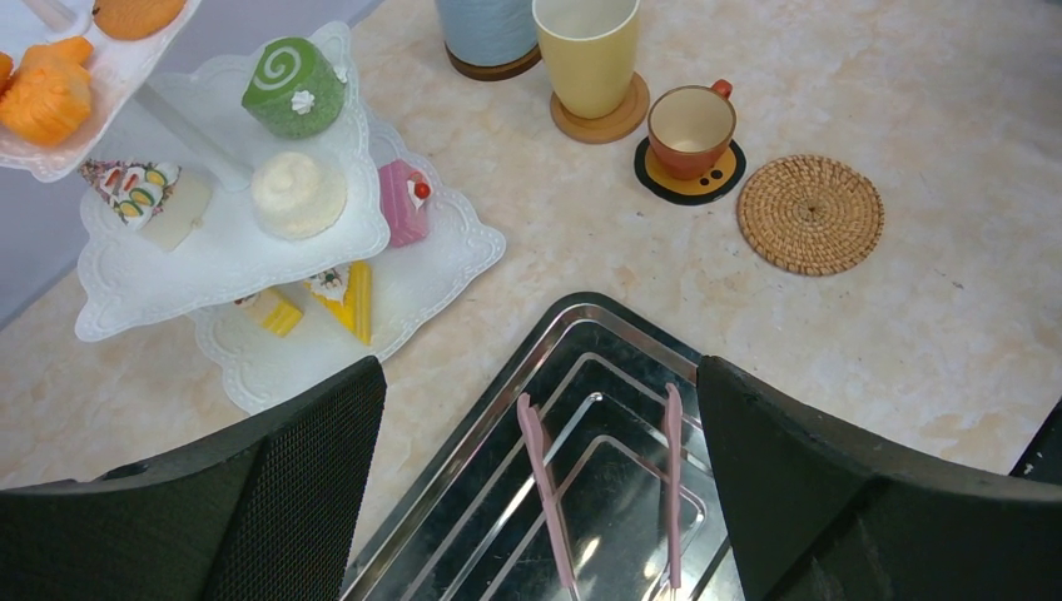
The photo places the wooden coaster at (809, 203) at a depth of 43 cm.
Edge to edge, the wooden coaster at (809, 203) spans 11 cm.
